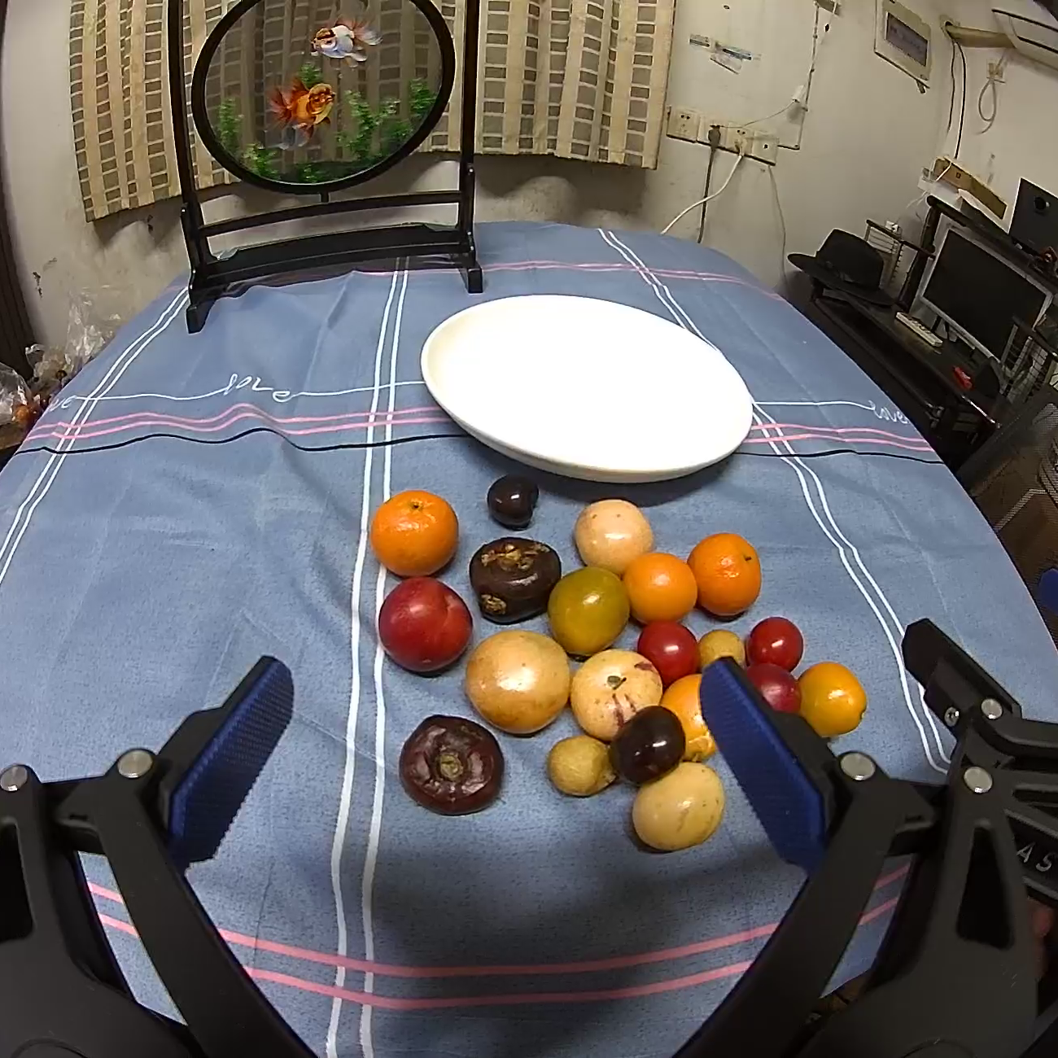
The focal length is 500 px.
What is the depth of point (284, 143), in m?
0.421
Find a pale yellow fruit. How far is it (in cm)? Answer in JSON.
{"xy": [676, 810], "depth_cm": 15.7}
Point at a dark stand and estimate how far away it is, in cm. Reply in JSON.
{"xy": [215, 273], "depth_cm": 51.2}
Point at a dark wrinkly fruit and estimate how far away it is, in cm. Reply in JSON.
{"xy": [450, 762], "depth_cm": 18.1}
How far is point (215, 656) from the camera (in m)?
0.223
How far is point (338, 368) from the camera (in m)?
0.408
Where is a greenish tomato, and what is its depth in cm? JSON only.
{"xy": [590, 601], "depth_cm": 22.4}
